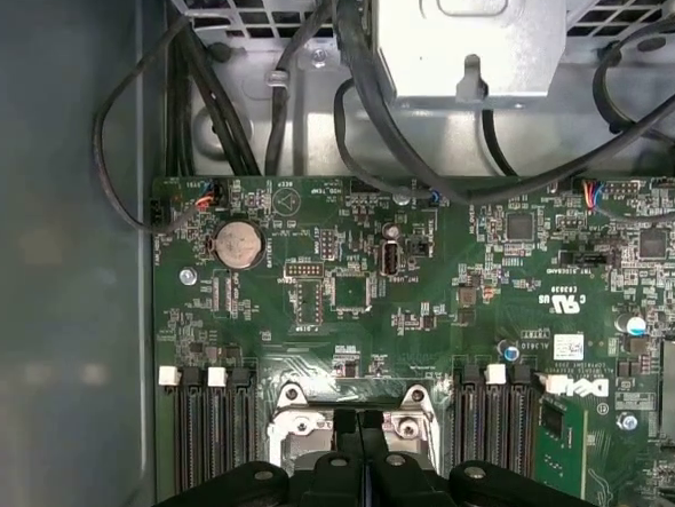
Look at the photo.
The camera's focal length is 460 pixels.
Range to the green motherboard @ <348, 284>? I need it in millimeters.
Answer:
200
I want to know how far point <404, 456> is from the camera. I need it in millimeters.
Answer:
117
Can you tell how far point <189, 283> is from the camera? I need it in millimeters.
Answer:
201
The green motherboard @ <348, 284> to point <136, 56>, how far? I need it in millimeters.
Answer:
132
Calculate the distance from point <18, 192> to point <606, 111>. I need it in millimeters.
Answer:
210
